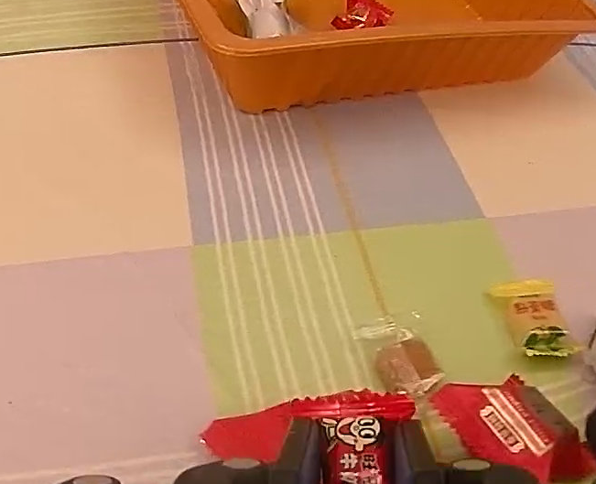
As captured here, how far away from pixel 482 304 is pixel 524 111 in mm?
174

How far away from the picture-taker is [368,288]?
0.979ft

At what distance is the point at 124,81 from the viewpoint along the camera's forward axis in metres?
0.380

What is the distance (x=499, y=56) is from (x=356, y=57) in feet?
0.348

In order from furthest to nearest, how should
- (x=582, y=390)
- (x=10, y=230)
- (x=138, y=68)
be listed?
(x=138, y=68) > (x=10, y=230) > (x=582, y=390)

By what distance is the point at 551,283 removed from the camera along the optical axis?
0.302 meters

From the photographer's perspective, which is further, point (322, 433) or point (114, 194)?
point (114, 194)

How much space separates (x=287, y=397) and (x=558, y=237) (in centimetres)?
17.4

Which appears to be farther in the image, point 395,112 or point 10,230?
point 395,112

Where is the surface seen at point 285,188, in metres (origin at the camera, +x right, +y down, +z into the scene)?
(-0.006, -0.026, 0.335)

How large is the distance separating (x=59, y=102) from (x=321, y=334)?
7.94 inches

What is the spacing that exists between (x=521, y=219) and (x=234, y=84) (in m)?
0.166

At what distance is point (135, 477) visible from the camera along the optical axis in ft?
0.736

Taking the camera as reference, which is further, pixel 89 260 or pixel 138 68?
pixel 138 68

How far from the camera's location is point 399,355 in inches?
10.26

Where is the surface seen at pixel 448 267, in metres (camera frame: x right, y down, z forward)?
(0.070, 0.012, 0.313)

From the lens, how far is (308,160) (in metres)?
0.352

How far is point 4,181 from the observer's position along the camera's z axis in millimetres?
314

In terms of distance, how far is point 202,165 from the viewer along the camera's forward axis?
340 mm

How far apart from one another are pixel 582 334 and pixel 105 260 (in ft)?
0.714

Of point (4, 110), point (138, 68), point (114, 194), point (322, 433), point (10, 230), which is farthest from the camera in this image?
point (138, 68)

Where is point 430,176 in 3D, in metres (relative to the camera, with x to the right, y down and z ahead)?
(0.070, -0.035, 0.358)

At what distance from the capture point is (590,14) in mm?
406
